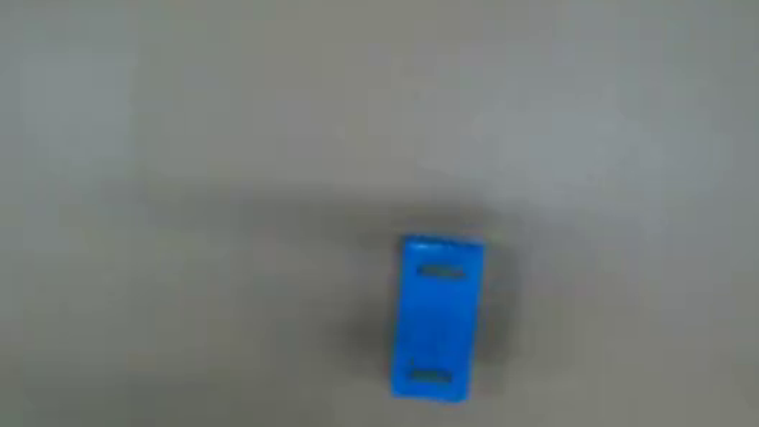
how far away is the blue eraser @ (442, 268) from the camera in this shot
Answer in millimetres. Approximately 362 mm
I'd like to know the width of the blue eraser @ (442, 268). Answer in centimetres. Approximately 5.1 cm
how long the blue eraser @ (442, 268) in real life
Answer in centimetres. Approximately 10.8 cm
